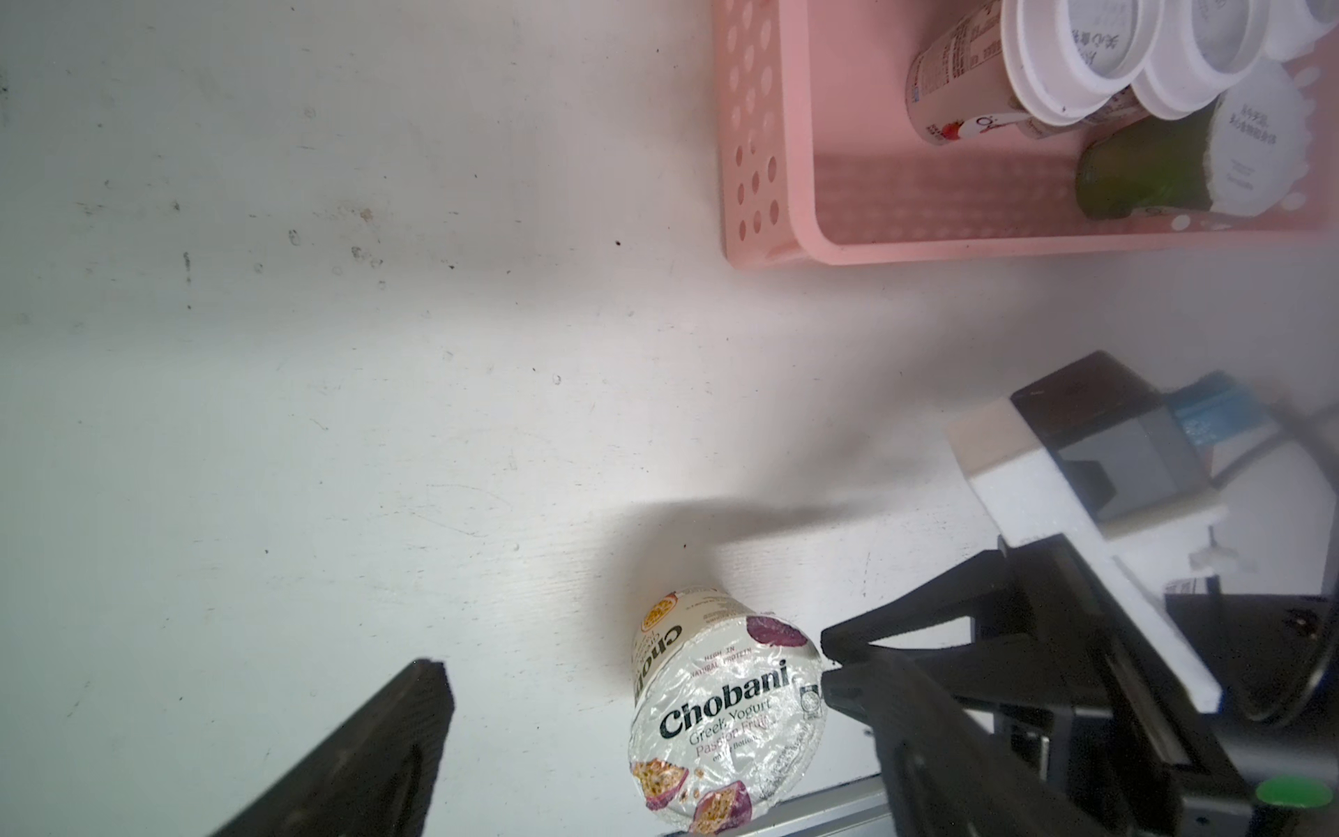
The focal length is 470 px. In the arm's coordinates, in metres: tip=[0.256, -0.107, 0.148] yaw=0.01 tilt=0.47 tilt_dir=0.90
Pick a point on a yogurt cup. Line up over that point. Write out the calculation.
Yogurt cup: pixel (727, 669)
Spot straight below the gripper: (575, 492)
Error right in the image ≈ 0.050 m
Error up in the image ≈ -0.056 m
Image right, in the arm's axes = (cos(yaw), sin(yaw)) = (cos(0.01), sin(0.01)) = (1.000, 0.010)
Image up, in the arm's axes = (-sin(yaw), cos(yaw)) = (-0.010, 1.000)
Move = error right * image right + error up * image up = 0.050 * (1.000, 0.010) + (-0.056) * (-0.010, 1.000) = (0.051, -0.056) m
Target = tip + move = (0.256, -0.107) + (0.051, -0.056) = (0.307, -0.163) m
Distance to move = sqrt(0.051^2 + (-0.056)^2) = 0.076 m
Lined up before moving (within 0.02 m)? 0.076 >= 0.02, so no
